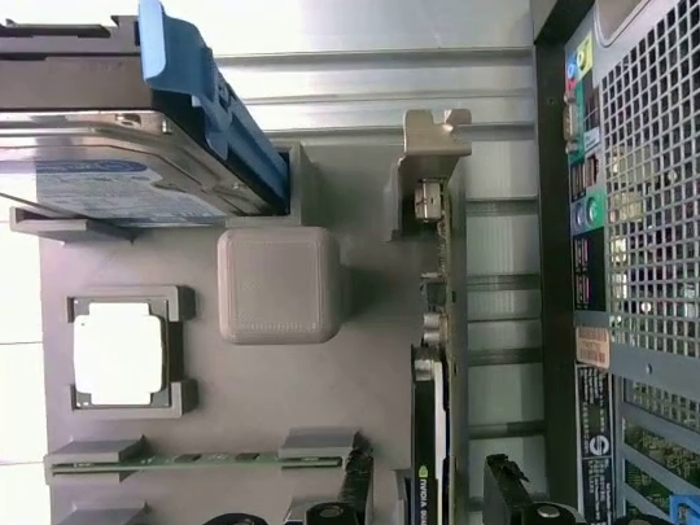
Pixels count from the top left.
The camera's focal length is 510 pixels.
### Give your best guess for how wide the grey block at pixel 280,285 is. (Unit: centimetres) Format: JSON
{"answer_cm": 3.0}

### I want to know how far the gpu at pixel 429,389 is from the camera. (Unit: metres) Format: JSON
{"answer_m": 0.193}

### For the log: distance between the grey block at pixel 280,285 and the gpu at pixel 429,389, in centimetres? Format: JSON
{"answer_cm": 8.7}

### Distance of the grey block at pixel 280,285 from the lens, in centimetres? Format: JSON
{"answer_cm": 12.4}

